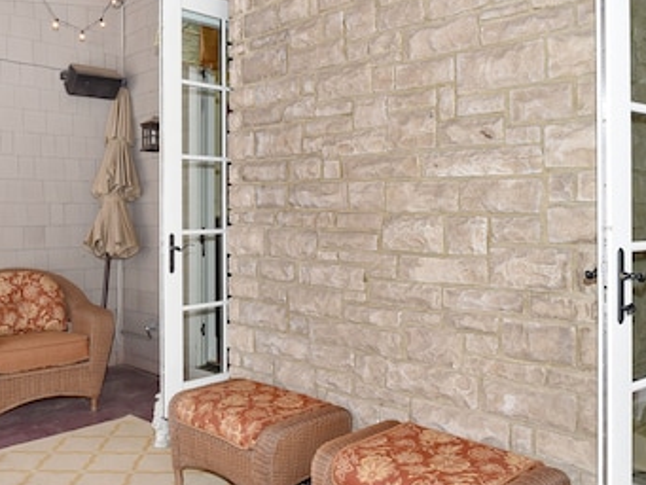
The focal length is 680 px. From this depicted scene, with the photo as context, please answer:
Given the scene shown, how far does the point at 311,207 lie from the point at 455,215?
0.85 meters

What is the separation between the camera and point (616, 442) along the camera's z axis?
2.16 metres

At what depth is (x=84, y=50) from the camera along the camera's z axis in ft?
18.1

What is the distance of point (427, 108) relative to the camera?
2820mm

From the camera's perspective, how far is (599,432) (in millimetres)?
2198

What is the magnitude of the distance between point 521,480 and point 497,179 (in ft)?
3.48

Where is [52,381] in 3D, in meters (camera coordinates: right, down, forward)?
(-1.73, 0.88, 4.40)

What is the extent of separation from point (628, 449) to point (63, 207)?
457 cm

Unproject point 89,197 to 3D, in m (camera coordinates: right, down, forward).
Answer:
(-1.93, -0.38, 5.62)

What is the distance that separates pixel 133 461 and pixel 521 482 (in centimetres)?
218

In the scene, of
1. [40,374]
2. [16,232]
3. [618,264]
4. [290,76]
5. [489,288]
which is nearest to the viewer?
[618,264]

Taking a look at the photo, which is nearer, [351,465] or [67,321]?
[351,465]

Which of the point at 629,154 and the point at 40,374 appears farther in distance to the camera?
the point at 40,374

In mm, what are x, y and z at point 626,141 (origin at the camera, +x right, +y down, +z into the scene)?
(949, -320, 2126)

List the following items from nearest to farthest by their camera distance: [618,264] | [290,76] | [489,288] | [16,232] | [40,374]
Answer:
1. [618,264]
2. [489,288]
3. [290,76]
4. [40,374]
5. [16,232]

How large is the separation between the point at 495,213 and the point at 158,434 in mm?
2323

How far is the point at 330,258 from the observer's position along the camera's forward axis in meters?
3.27

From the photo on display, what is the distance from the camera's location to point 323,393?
335 cm

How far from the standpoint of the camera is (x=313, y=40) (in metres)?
3.30

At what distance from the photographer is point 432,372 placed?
2.86 m

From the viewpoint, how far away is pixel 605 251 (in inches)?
82.8

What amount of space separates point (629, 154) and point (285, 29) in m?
1.93

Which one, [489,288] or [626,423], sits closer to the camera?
[626,423]
